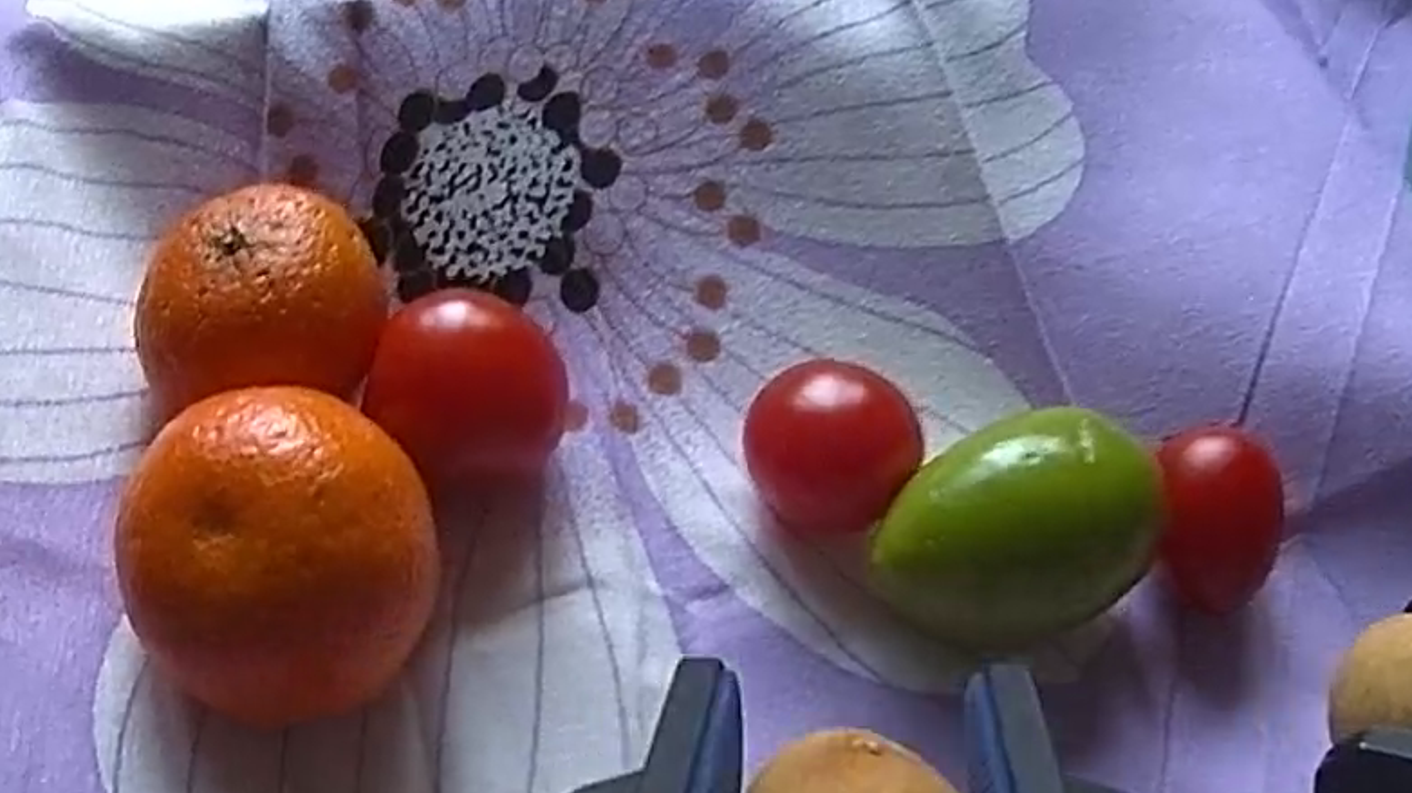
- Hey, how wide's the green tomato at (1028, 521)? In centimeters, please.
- Around 4.2 cm, I'd say.
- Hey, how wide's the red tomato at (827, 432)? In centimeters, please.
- Around 2.6 cm, I'd say.
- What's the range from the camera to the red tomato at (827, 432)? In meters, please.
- 0.165 m.
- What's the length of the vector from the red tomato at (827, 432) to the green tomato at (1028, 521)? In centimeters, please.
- I get 3.3 cm.
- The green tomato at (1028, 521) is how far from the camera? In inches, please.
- The camera is 6.1 in from the green tomato at (1028, 521).
